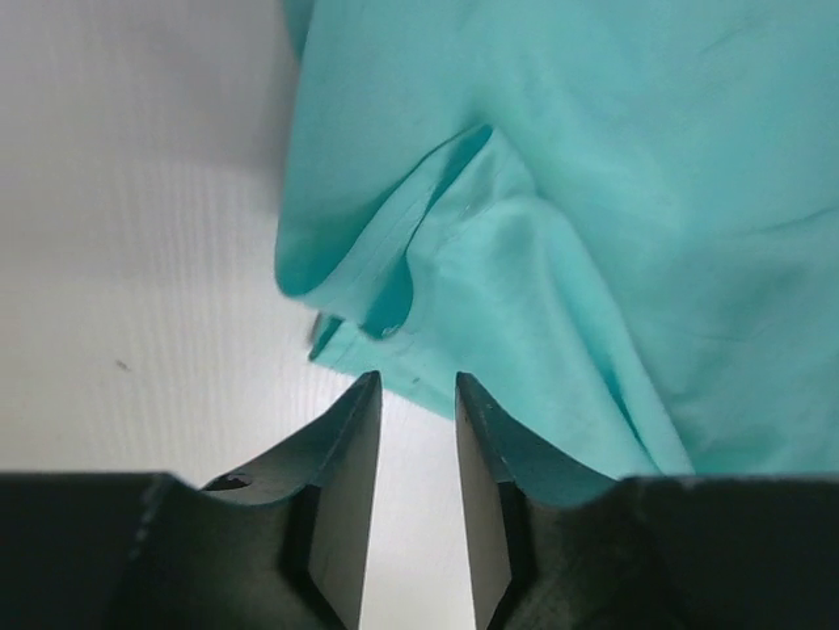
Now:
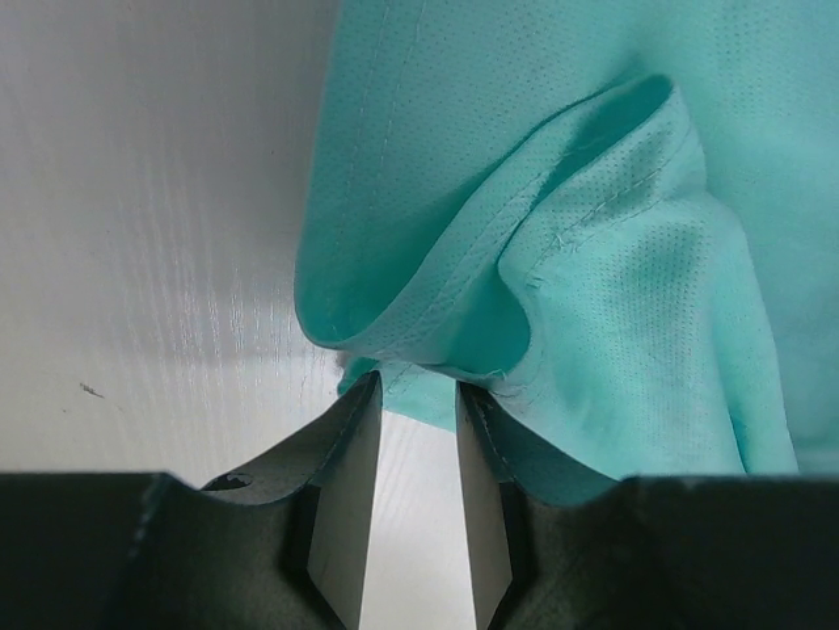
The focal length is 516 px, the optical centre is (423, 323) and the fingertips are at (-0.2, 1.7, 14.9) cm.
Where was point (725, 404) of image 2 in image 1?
[589, 356]
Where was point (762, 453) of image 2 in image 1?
[633, 399]
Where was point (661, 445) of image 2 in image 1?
[552, 394]
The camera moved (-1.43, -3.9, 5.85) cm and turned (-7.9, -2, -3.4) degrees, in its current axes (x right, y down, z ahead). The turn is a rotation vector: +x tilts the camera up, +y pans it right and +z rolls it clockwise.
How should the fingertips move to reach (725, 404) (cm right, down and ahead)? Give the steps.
In image 1: (589, 356)
Lens distortion: small
With the camera's turn undone = (589, 356) rotated by (7.9, 2, 3.4) degrees = (609, 295)
Shift in x = 609 - 725 = -116 px
Pixels from centre = 609 - 423 = 186 px
Depth = (focal length × move right - pixels from centre × move ahead) / shift = (516 × (-1.43) - 186 × 5.85) / (-116) = (-737.88 - 1088.1) / (-116) = -1825.98 / (-116) = 15.7 cm
Right of the camera ≈ 9.3 cm
Down from the camera ≈ 2.5 cm
Offset = (right, down, depth) - fingertips = (9.3, 2.5, 15.7) - (-0.2, 1.7, 14.9) = (9.5, 0.8, 0.8) cm
Is that point where the fingertips would close? no
